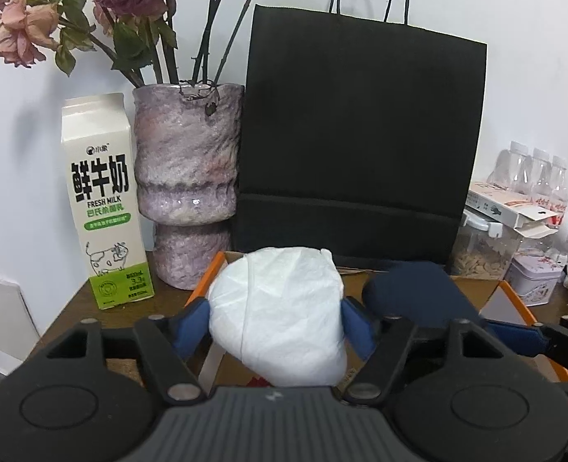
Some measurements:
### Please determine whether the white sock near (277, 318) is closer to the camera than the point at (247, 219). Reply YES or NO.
YES

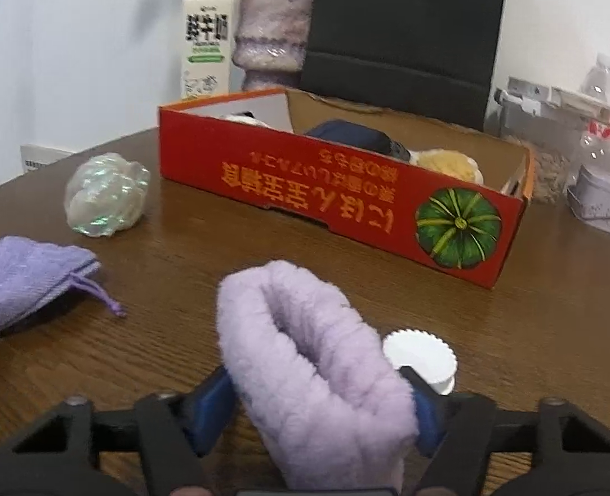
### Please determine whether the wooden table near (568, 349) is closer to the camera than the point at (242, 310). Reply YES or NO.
NO

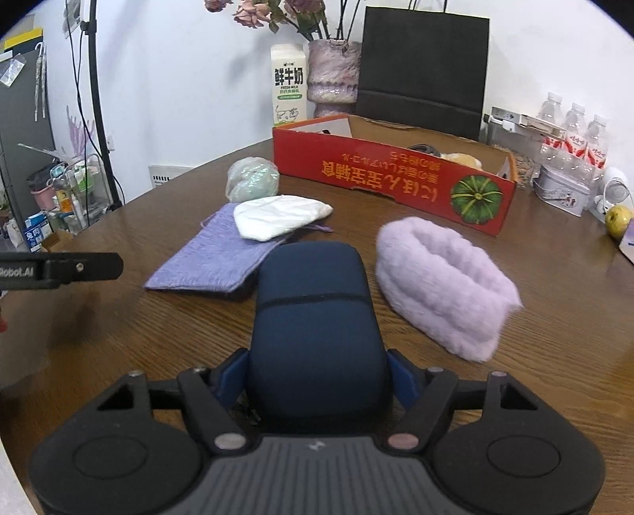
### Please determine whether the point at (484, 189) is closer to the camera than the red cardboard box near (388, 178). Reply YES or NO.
YES

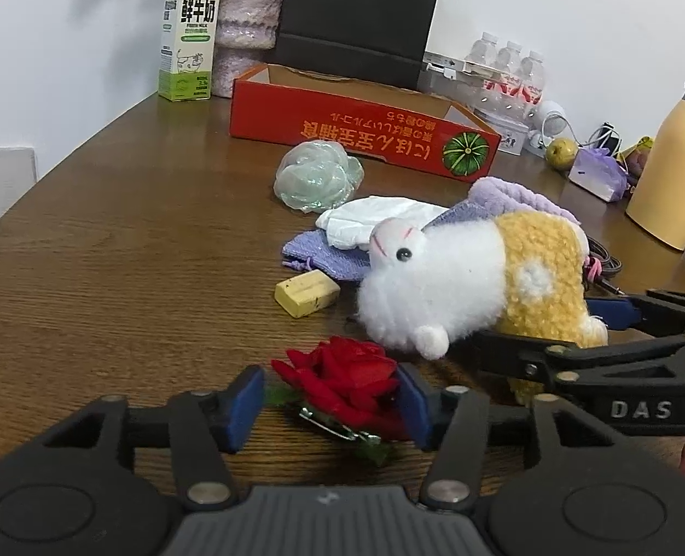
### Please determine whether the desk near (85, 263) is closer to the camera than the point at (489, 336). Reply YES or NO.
NO

